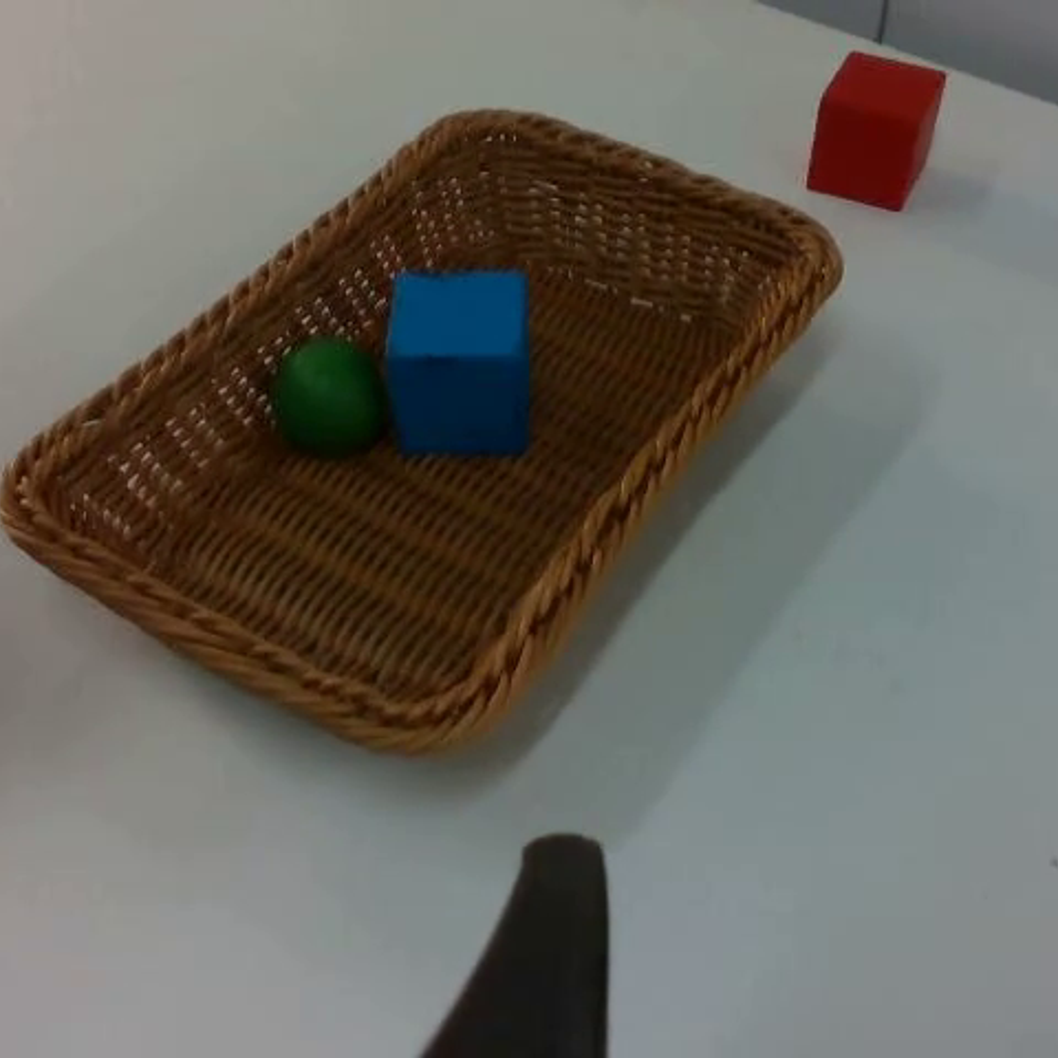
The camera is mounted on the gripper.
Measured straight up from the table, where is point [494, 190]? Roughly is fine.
4 cm.
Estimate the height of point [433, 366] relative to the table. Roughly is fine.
6 cm.
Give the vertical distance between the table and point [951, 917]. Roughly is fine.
0 cm.
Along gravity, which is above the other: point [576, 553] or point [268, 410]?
Point [576, 553].
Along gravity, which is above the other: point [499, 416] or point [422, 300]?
Point [422, 300].
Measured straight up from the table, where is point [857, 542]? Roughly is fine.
0 cm.
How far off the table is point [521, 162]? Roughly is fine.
5 cm.
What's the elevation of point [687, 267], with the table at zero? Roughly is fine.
3 cm.
